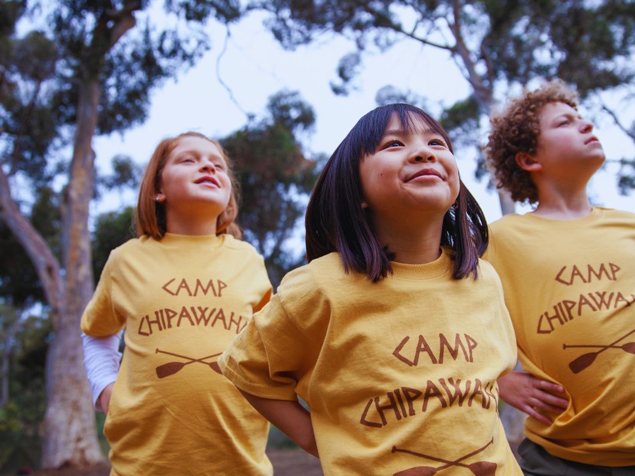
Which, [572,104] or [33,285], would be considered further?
[33,285]

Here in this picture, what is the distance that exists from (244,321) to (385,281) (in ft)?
2.57

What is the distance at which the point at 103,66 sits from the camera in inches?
380

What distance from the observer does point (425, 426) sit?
3.68ft

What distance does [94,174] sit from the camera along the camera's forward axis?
9.66 m

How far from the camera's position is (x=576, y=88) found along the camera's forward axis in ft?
32.0

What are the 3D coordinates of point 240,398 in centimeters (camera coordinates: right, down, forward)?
(-24, 51, 180)

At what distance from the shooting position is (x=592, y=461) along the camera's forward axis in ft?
5.35

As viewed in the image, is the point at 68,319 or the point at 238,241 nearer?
the point at 238,241

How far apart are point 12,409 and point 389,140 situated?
79.8 ft

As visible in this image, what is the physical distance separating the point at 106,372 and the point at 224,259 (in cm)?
58

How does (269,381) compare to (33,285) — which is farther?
(33,285)

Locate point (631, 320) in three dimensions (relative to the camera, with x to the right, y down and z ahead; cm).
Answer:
(92, 24, 166)

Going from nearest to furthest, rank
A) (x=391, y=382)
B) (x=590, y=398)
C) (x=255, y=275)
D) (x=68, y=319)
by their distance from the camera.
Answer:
(x=391, y=382) < (x=590, y=398) < (x=255, y=275) < (x=68, y=319)

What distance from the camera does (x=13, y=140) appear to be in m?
12.8

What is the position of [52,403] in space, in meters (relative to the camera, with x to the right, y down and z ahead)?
(-3.93, 2.45, 8.42)

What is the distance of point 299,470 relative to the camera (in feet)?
24.4

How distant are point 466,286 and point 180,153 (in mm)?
1313

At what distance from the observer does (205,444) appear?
171 cm

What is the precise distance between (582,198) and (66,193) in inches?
351

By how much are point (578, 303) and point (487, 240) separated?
0.41 m

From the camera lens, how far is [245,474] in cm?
172

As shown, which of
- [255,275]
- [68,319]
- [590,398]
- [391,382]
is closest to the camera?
[391,382]
